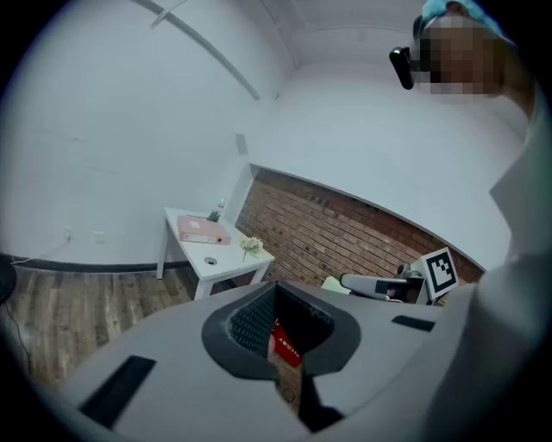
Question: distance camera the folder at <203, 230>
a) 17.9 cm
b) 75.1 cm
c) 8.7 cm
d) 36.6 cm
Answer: b) 75.1 cm

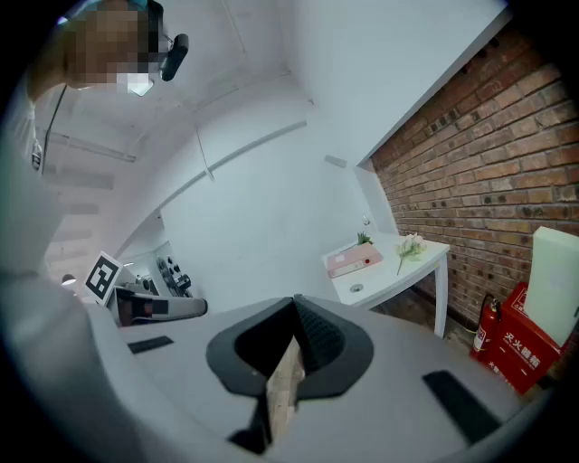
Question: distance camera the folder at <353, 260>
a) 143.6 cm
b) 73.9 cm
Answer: b) 73.9 cm

